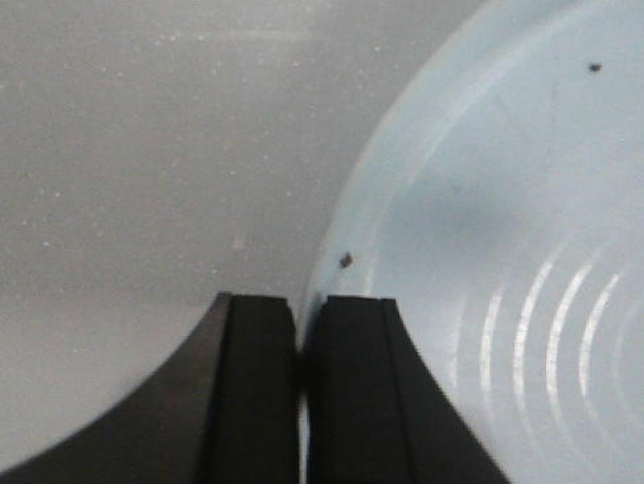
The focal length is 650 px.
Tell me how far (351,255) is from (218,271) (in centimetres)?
2.8

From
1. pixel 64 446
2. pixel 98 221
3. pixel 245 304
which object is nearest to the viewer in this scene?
pixel 64 446

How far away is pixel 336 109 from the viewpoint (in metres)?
0.129

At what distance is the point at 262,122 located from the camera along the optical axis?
0.129 meters

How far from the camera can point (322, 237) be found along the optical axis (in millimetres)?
135

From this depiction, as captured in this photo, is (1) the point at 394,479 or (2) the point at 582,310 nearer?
(1) the point at 394,479

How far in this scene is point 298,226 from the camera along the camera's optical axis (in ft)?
0.442

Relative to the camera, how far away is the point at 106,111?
127 mm

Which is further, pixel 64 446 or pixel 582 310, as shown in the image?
pixel 582 310

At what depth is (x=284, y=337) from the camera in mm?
103

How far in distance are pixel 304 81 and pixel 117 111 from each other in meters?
0.038

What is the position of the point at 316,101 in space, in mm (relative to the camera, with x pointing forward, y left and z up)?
(129, 1, 28)

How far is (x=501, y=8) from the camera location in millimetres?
124

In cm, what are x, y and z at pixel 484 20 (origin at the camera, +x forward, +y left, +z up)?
(12.5, -3.2, 4.3)

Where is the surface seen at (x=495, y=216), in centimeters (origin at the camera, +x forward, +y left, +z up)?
(13.2, -3.5, 0.5)

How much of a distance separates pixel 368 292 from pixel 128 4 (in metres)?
0.075

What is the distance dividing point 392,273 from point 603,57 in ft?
0.191

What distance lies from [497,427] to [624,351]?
3.1 cm

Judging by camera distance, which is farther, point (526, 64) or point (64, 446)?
point (526, 64)

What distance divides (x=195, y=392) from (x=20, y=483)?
0.94 inches

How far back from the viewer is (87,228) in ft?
0.436

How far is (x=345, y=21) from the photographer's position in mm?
125

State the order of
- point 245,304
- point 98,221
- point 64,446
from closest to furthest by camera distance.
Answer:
point 64,446 → point 245,304 → point 98,221
